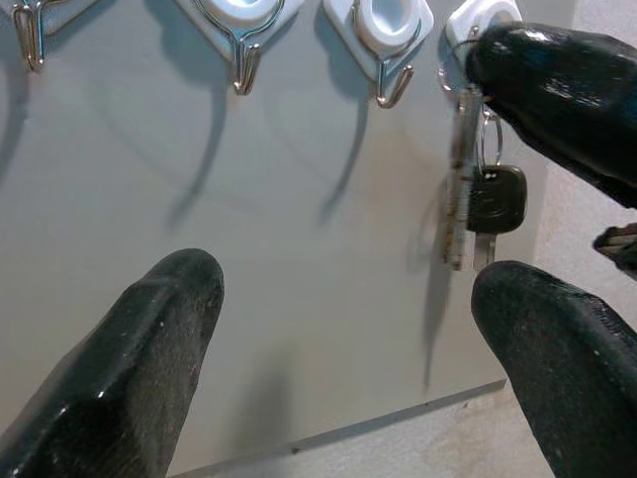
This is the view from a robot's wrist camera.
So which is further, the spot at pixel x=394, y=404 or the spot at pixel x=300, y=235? the spot at pixel x=394, y=404
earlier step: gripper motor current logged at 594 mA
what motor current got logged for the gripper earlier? it was 594 mA
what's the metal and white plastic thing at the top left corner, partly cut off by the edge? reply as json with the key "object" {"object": "hook"}
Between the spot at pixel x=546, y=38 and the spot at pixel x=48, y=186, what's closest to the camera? the spot at pixel x=546, y=38
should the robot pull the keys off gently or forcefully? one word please gently
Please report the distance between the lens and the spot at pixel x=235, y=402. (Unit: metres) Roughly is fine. 0.17 meters
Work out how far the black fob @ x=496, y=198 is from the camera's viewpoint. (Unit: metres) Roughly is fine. 0.20 meters
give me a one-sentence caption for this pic Black gripper fingers reach toward a pale board fitted with a row of white hooks, with keys at the right.
